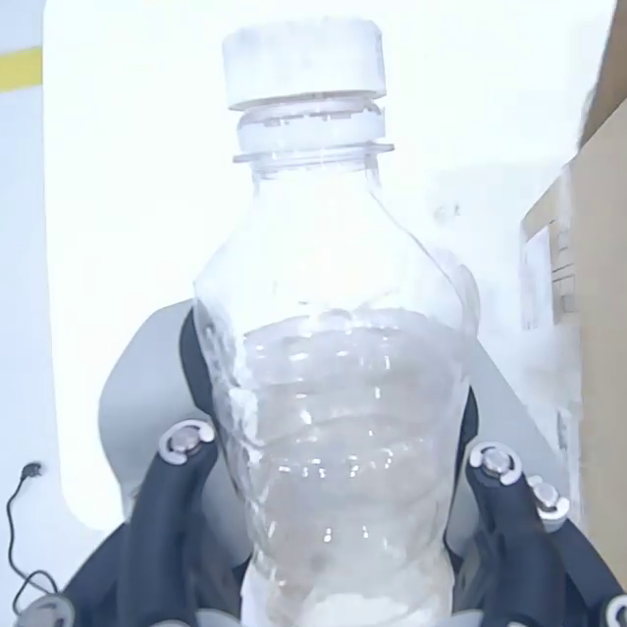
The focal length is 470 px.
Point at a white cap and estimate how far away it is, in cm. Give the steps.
Pixel: (324, 55)
Opposite edges: (225, 69), (382, 54)
Span in pixels = sqrt((382 - 225)^2 + (69 - 54)^2) = 158 px
Physical span ≈ 3.0 cm
Distance = focal length * physical span / span in pixels = 470 * 3.0 / 158 = 8.9 cm
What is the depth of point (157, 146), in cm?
46.3
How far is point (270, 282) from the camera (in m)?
0.083
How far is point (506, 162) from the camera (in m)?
0.415
